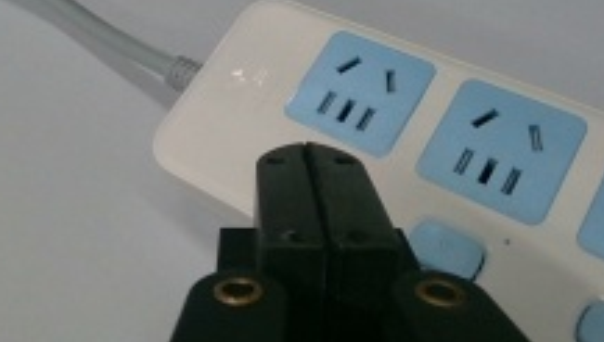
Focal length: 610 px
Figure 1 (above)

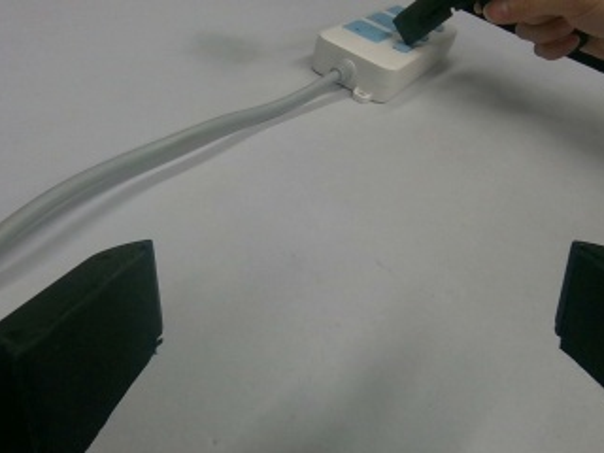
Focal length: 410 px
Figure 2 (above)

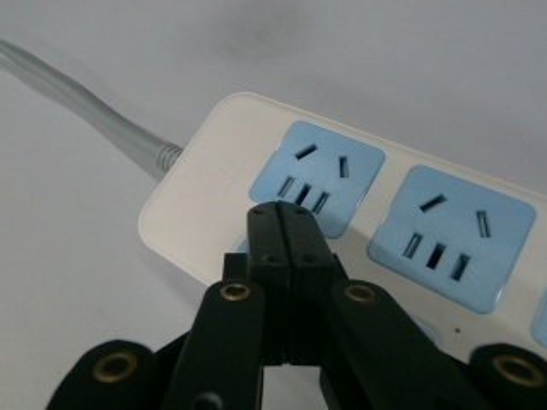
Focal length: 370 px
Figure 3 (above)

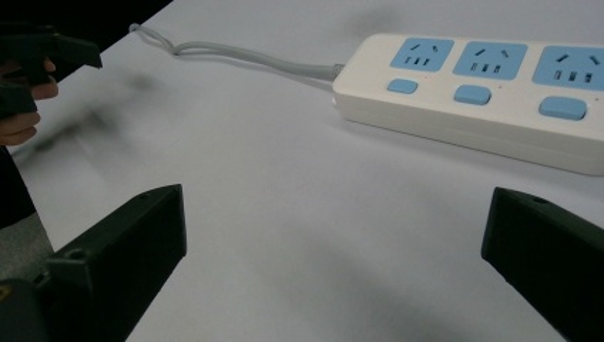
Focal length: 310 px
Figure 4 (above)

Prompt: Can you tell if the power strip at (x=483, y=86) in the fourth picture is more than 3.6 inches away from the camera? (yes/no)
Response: Yes

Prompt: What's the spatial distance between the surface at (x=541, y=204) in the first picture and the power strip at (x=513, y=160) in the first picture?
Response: Around 0.5 inches

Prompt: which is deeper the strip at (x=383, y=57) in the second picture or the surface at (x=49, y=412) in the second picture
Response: The strip at (x=383, y=57) in the second picture

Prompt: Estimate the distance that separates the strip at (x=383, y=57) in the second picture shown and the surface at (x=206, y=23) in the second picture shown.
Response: Around 6.1 inches

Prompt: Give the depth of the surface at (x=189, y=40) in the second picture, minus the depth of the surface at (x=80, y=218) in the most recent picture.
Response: 1.9 inches

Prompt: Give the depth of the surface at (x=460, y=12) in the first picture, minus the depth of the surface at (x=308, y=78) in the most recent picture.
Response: -2.5 inches

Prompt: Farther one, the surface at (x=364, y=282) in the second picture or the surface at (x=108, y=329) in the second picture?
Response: The surface at (x=364, y=282) in the second picture

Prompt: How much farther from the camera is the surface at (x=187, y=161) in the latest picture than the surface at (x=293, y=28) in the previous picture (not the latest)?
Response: 3.2 inches

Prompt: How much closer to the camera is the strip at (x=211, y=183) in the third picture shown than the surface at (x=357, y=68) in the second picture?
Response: 6.7 inches

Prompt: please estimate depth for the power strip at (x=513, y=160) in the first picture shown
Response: Around 6.4 inches

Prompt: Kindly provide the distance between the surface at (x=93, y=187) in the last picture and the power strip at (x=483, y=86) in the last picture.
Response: Around 13.1 inches

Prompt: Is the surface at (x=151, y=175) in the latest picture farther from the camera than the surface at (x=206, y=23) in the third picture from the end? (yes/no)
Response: No

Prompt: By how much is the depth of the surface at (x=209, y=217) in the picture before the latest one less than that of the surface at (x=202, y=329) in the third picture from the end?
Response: 1.4 inches

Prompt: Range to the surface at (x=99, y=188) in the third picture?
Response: Around 6.8 inches

